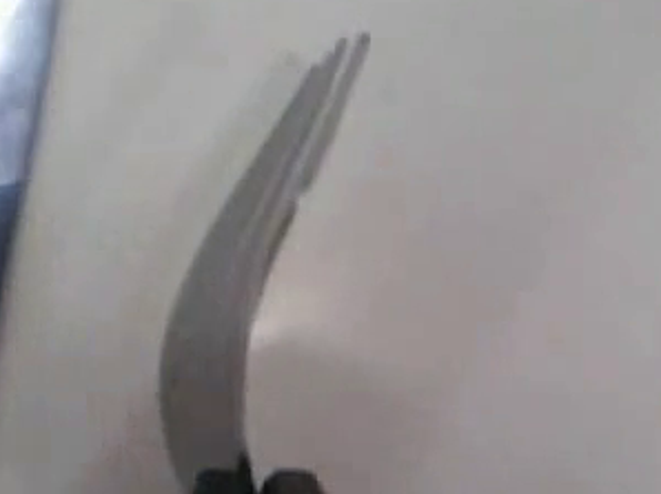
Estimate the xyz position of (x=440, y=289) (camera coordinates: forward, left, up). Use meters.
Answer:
(0.154, -0.015, -0.006)

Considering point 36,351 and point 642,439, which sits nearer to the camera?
point 36,351

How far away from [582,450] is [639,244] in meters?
0.031

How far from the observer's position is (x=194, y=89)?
0.474ft

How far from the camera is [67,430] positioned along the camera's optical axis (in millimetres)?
140

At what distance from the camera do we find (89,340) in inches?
5.53

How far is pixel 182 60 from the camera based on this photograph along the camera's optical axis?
0.473 feet

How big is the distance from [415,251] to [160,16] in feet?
0.154

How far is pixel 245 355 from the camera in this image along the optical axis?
0.146m

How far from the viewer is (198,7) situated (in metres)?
0.145

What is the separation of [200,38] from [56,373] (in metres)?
0.048

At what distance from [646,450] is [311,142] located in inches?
2.60

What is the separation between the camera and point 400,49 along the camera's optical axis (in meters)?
0.153

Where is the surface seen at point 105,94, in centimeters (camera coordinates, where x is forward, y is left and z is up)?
(14.1, 2.9, 2.0)

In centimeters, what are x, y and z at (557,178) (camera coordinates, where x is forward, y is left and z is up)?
(15.9, -3.2, 1.0)

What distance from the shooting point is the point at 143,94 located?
143 millimetres

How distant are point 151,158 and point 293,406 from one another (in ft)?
0.127

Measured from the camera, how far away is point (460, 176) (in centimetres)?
15.5

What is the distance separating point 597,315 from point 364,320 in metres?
0.034
